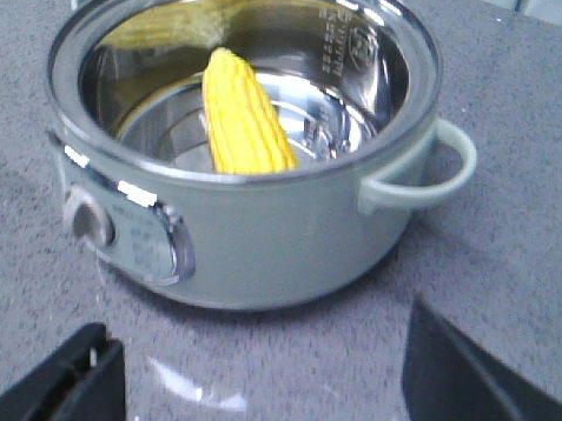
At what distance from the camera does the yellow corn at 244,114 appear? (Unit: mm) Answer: About 375 mm.
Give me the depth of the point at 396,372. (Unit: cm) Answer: About 36.1 cm.
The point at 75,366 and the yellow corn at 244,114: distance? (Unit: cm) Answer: About 29.6 cm.
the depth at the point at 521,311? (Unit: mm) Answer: About 395 mm.
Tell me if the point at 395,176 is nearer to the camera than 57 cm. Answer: Yes.
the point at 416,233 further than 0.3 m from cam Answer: Yes.
